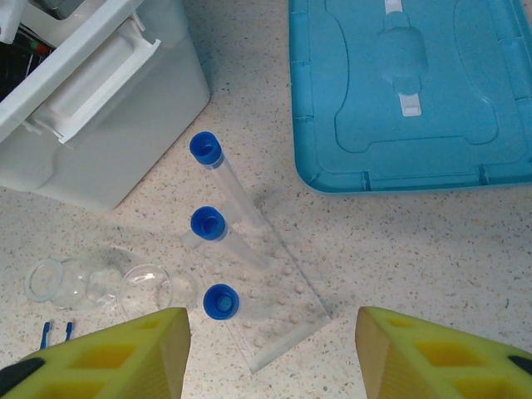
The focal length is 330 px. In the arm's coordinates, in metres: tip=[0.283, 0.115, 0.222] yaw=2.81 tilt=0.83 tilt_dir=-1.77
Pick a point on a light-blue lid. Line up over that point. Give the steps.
Light-blue lid: pixel (416, 91)
Going straight down, the gripper lands at: (304, 324)
Offset right in the picture ≈ 0.128 m
Offset up in the picture ≈ 0.227 m
Picture right, in the arm's axes = (cos(yaw), sin(yaw)) = (cos(2.81), sin(2.81)) = (-0.946, 0.326)
Picture up, in the arm's axes = (-sin(yaw), cos(yaw)) = (-0.326, -0.946)
Move = offset right × picture right + offset up × picture up = 0.128 × (-0.946, 0.326) + 0.227 × (-0.326, -0.946) = (-0.195, -0.173) m
Target = tip + move = (0.283, 0.115) + (-0.195, -0.173) = (0.088, -0.058) m
Distance to move = √((-0.195)² + (-0.173)²) = 0.261 m
Lined up already (within 0.02 m)? 0.261 ≥ 0.02, so no
